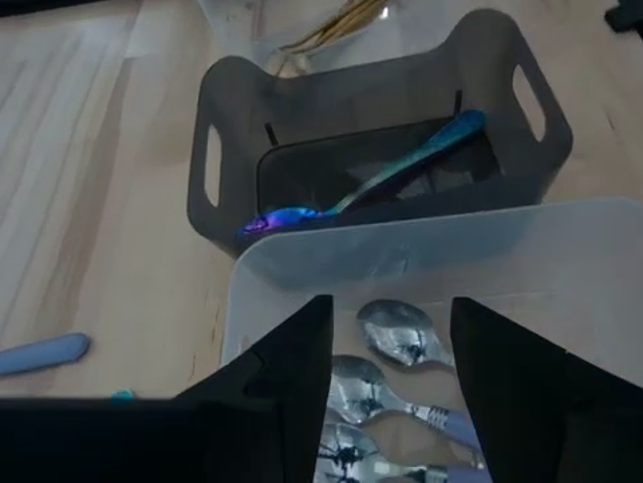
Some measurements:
Which way must the lavender handle seen at (50, 353) move, left or right in the image, to line up with the gripper?
Answer: Right.
From the camera's view, does the lavender handle seen at (50, 353) sit to the right or to the left of the iridescent spoon seen at (469, 121)?
Answer: Left.
right or left: where does the lavender handle seen at (50, 353) have to go to get to the shiny silver spoon seen at (362, 397)?
Answer: Right.
If the iridescent spoon seen at (469, 121) is your reference, is the lavender handle seen at (50, 353) up or down in this image?
Answer: Down.
Is the iridescent spoon seen at (469, 121) down or up from the shiny silver spoon seen at (362, 397), going by the image?
Answer: Up.
